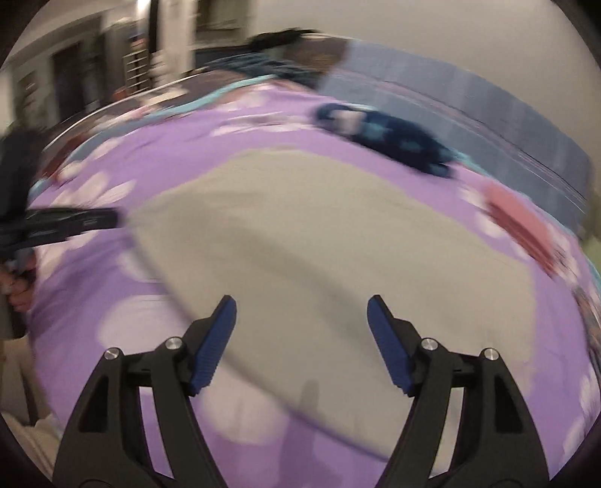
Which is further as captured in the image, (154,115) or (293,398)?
(154,115)

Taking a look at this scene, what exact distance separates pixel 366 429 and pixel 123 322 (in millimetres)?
208

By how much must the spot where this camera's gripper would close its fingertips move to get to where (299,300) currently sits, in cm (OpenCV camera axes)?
(-0.2, 1.4, 5.3)

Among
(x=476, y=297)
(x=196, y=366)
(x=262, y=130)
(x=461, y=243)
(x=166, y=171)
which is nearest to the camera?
(x=196, y=366)

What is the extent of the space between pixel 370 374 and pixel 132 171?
45.3 cm

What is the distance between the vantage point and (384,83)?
0.815m

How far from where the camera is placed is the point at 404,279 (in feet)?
0.671

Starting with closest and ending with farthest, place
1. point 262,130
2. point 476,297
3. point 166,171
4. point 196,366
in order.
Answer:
point 196,366 < point 476,297 < point 166,171 < point 262,130

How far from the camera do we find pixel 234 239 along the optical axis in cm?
22.0

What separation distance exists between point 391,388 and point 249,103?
2.604 feet

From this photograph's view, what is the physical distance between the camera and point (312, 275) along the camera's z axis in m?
0.198

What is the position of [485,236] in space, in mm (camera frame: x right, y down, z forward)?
(275, -2, 265)

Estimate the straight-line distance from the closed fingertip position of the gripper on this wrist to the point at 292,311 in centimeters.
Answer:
5.1

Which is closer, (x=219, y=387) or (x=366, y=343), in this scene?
(x=219, y=387)

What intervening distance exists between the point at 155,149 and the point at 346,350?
0.495 meters

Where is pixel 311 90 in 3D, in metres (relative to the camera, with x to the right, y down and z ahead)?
(0.054, -0.759, 1.010)

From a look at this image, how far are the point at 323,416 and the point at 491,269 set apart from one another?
0.259m

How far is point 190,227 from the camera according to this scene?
22.4 cm

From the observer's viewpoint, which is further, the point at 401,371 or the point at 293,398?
the point at 293,398

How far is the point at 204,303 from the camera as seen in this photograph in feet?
0.564

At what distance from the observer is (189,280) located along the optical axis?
0.602 ft

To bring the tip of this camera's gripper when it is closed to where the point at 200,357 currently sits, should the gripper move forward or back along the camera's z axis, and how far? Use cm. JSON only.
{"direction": "back", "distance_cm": 6.3}

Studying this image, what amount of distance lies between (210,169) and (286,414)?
1.035 ft

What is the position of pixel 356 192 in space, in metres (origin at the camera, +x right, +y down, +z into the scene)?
(0.074, -0.062, 0.301)

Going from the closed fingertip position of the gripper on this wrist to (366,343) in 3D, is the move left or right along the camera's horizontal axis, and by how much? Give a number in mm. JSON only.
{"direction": "right", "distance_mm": 49}

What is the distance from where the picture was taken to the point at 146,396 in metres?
0.106

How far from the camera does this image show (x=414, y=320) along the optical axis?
17.3 cm
